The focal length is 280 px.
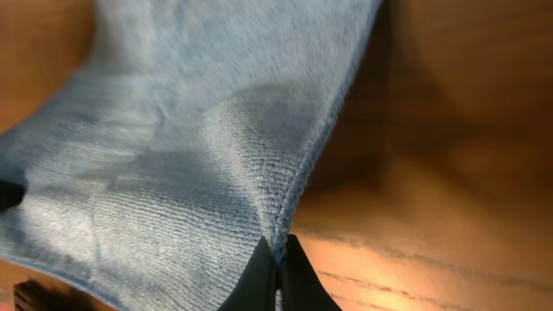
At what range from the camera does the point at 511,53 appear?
110mm

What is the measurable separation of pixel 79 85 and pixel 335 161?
11.62 inches

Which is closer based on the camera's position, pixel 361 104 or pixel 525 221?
pixel 525 221

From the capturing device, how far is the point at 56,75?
37.0 centimetres

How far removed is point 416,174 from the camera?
13.2 cm

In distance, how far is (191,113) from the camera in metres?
0.21

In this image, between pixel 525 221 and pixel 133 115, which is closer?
pixel 525 221

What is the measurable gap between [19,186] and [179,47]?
0.17m

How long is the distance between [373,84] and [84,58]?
33.3cm

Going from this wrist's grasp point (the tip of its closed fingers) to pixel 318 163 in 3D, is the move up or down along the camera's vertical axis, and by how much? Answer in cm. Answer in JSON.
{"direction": "up", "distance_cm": 3.0}

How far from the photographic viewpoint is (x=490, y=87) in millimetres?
114

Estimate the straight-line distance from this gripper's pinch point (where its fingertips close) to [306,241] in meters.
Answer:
0.08

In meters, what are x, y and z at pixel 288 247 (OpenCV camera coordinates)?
(0.004, 0.027, 0.082)

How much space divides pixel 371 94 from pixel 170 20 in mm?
173

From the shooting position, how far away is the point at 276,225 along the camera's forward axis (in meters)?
0.10

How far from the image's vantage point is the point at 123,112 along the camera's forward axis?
25.1 centimetres

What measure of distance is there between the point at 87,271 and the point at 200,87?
0.518 ft

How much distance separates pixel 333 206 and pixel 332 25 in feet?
0.32

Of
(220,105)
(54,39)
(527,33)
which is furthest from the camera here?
(54,39)

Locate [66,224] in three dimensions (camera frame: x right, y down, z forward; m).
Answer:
(-0.155, 0.052, 0.207)

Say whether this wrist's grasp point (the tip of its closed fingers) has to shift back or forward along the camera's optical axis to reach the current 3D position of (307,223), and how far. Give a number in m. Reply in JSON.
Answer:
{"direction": "forward", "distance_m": 0.071}

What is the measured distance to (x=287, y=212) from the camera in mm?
99

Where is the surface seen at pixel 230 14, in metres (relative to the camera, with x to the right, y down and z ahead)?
(-0.030, -0.095, 0.189)

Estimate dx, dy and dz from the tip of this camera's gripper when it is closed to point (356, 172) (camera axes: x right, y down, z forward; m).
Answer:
(0.044, -0.025, 0.053)

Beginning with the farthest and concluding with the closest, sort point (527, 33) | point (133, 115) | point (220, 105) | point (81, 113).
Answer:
point (81, 113) → point (133, 115) → point (220, 105) → point (527, 33)

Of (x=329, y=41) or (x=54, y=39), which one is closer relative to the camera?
(x=329, y=41)

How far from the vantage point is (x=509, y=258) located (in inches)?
4.49
